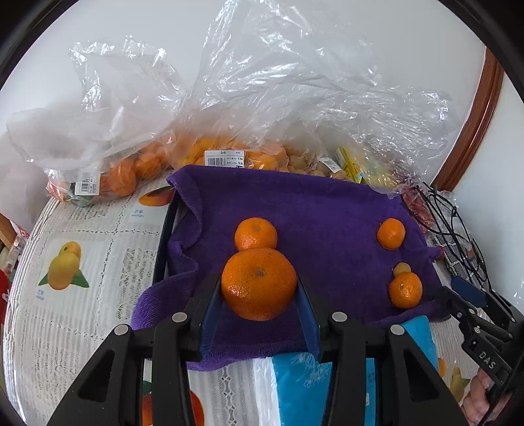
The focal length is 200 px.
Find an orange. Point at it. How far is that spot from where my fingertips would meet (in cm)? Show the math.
Where the fingertips would meet: at (258, 280), depth ≈ 13.1 cm
Orange: at (259, 278), depth ≈ 9.7 cm
Ahead = object depth − fingertip depth = 9.7 − 13.1 = -3.4 cm
Right of the fingertips ≈ 0.0 cm
Down from the fingertips ≈ -1.0 cm
Distance = √(ahead² + right² + down²) = √((-3.4)² + 0.0² + (-1.0)²) = 3.5 cm
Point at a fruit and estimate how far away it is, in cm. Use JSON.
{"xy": [406, 286], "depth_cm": 16.6}
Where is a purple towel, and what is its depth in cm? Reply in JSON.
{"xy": [326, 222], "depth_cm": 25.5}
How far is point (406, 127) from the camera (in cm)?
15.8
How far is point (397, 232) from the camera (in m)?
0.22
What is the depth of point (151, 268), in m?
0.17
